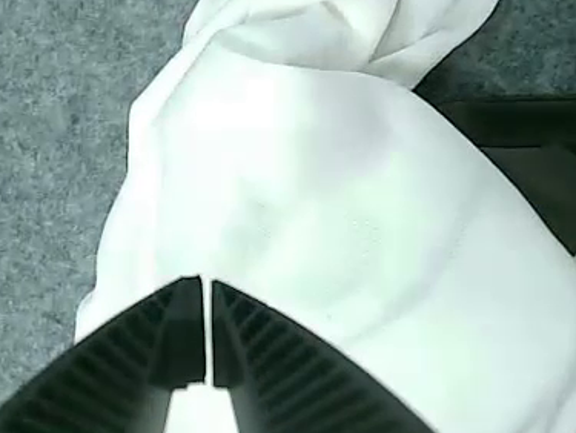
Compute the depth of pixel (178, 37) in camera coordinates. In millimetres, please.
about 249 mm
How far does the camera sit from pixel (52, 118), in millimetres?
about 263 mm
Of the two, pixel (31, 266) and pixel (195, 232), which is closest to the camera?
pixel (195, 232)
